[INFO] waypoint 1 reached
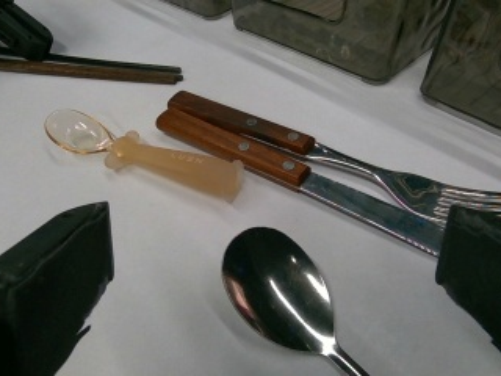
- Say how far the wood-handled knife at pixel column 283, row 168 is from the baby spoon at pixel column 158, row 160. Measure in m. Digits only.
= 0.066
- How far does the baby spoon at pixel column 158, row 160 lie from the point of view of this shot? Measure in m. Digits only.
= 0.180
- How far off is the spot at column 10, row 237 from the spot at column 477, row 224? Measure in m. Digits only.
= 0.196
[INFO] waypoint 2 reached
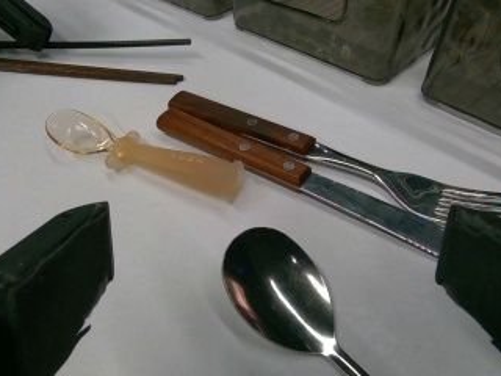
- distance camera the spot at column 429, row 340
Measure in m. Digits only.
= 0.121
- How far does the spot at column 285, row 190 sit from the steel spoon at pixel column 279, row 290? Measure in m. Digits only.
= 0.060
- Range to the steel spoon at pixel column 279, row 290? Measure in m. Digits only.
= 0.124
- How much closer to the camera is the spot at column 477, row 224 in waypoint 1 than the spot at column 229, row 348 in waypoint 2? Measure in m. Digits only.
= 0.045
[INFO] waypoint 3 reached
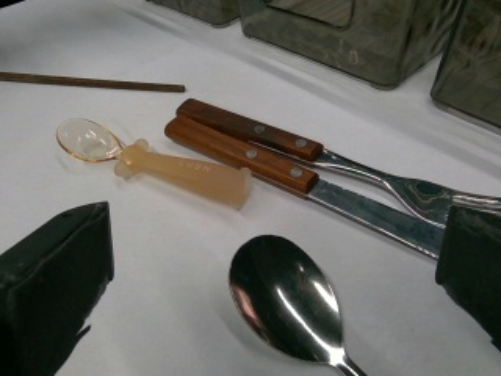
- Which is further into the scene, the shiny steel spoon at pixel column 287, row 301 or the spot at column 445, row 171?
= spot at column 445, row 171
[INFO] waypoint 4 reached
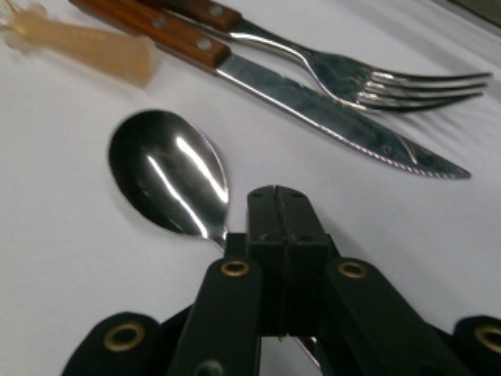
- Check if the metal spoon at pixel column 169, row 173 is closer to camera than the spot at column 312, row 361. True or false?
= false
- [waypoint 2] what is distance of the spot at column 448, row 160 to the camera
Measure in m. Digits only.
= 0.174
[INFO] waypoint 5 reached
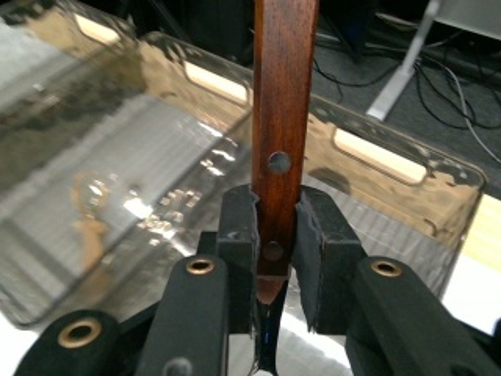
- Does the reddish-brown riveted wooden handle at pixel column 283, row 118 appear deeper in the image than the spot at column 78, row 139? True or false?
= false
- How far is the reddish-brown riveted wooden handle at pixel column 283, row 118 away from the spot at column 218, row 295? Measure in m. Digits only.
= 0.044
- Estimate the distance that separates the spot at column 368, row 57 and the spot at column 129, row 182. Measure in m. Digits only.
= 1.524
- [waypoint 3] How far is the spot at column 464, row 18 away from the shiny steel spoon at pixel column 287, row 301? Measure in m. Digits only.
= 0.159
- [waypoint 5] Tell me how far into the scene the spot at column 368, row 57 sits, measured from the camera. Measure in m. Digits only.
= 1.569
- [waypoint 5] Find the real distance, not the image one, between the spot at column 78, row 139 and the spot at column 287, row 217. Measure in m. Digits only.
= 0.321
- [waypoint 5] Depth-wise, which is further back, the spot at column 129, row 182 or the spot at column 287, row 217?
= spot at column 129, row 182
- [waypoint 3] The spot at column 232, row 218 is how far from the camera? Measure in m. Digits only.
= 0.166
